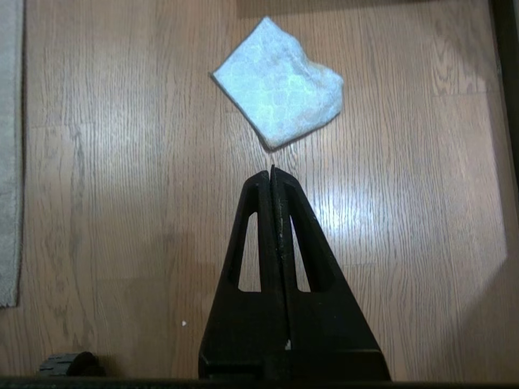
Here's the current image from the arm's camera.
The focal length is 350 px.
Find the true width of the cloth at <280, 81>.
About 219 millimeters
